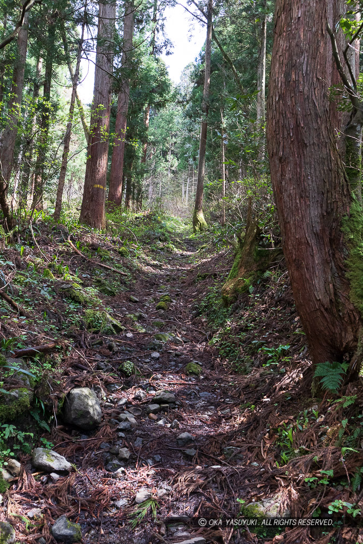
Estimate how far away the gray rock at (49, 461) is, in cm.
242.0
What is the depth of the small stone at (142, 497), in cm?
224.2
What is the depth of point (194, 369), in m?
4.16
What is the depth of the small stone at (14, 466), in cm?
227.1
